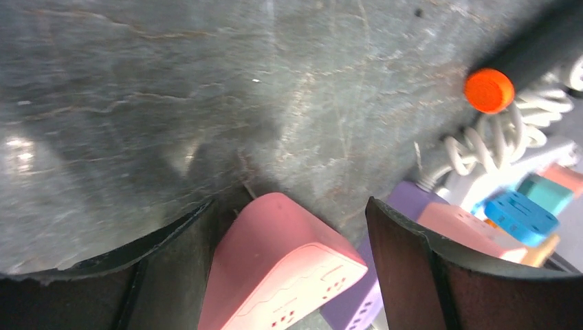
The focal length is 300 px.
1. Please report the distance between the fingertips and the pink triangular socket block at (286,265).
35 mm.
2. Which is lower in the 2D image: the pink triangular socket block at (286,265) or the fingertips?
The pink triangular socket block at (286,265).
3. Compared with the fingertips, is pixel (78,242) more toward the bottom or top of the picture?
Bottom.
